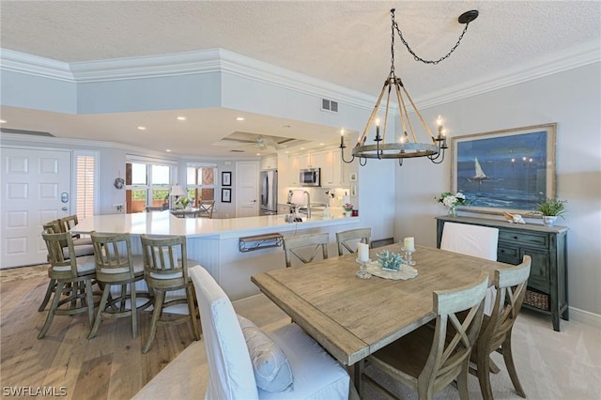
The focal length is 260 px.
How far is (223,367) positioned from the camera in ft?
3.65

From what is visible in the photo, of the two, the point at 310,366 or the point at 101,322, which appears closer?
the point at 310,366

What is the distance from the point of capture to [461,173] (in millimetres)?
3611

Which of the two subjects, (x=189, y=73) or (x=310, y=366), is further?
(x=189, y=73)

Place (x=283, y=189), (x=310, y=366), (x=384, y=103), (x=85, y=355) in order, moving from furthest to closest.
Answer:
(x=283, y=189) > (x=384, y=103) > (x=85, y=355) > (x=310, y=366)

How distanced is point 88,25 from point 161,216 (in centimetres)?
261

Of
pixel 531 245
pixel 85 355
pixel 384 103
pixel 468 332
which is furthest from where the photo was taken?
pixel 384 103

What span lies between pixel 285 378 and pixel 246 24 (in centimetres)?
256

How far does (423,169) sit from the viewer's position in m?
4.10

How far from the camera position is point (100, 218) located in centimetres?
378

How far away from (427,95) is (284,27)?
263 centimetres

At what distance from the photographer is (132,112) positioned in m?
2.94

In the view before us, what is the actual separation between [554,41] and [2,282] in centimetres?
748

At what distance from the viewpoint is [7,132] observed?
430cm

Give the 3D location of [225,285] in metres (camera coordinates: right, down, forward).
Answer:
(-0.88, 1.01, 3.04)

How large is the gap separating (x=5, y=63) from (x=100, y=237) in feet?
6.82

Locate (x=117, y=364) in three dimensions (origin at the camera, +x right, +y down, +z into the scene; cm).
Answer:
(-149, 134, 211)

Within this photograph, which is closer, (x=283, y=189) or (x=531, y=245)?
(x=531, y=245)

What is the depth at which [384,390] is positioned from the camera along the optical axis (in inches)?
58.5

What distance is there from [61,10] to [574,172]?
4912mm

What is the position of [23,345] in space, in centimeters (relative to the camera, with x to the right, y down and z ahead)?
(-251, 132, 235)

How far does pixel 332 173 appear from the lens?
486 centimetres

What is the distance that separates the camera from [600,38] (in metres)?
2.45
